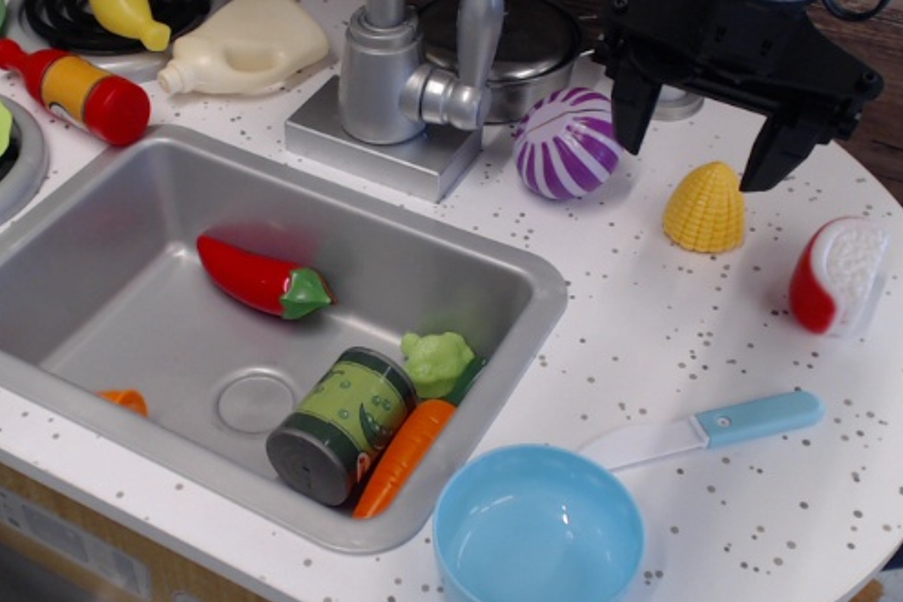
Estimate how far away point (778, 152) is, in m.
0.425
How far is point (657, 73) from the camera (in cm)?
42.7
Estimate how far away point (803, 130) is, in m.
0.410
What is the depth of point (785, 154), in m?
0.425
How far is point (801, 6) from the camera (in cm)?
36.0
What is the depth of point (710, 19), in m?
0.386
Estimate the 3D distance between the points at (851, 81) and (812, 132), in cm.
2.2
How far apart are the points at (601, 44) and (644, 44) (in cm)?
1.7
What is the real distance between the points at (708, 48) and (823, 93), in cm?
4.9
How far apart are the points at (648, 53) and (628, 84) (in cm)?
1.3
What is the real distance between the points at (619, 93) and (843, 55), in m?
0.081
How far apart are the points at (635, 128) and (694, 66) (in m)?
0.035
